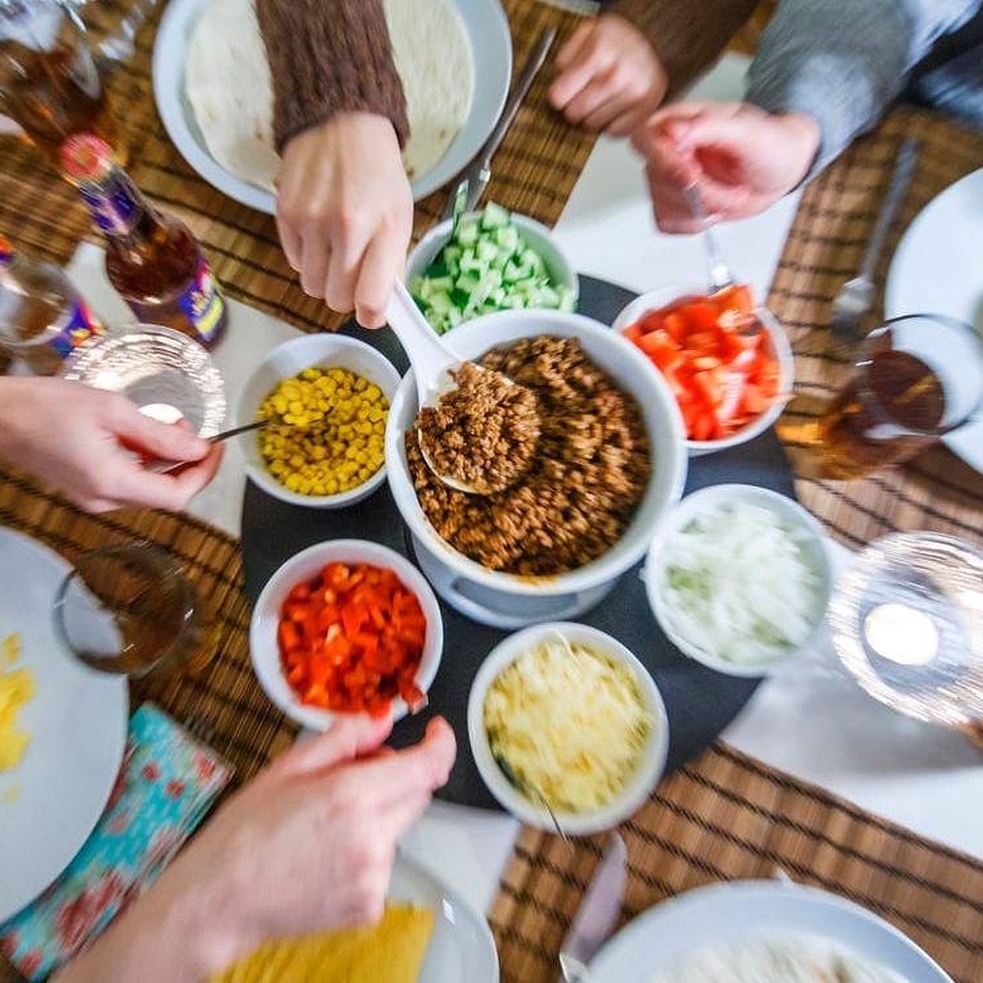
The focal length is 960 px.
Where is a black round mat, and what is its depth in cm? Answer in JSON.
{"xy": [475, 640], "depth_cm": 58.0}
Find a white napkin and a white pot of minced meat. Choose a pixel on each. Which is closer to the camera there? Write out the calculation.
White napkin: at (632, 231), depth ~ 65.5 cm
White pot of minced meat: at (562, 468), depth ~ 53.6 cm
Compare the depths: 53.6 < 65.5
Answer: white pot of minced meat
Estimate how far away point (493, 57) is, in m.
0.671
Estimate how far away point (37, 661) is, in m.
0.573
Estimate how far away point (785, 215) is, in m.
0.650
